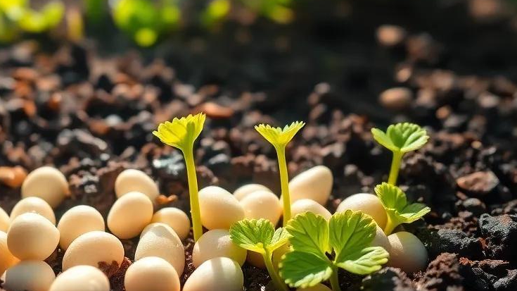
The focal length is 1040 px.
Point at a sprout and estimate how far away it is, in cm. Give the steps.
Position in the image: (186, 144)
Endpoints: (180, 119), (200, 236)
Apparent size = sqrt((200 - 180)**2 + (236 - 119)**2) = 119 px
Actual size ~ 1.9 cm
Depth = focal length * actual size / apparent size = 1040 * 1.9 / 119 = 16.6 cm
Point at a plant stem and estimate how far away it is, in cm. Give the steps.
Position in the image: (193, 194)
Endpoints: (190, 147), (198, 239)
Apparent size = sqrt((198 - 190)**2 + (239 - 147)**2) = 92 px
Actual size ~ 1.5 cm
Depth = focal length * actual size / apparent size = 1040 * 1.5 / 92 = 17.0 cm
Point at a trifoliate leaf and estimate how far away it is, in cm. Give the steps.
Position in the image: (307, 251)
Endpoints: (304, 287), (309, 212)
Apparent size = sqrt((309 - 304)**2 + (287 - 212)**2) = 75 px
Actual size ~ 1.1 cm
Depth = focal length * actual size / apparent size = 1040 * 1.1 / 75 = 15.3 cm
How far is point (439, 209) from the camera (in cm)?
18.0
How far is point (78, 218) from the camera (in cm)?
17.1
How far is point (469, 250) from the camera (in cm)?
16.7
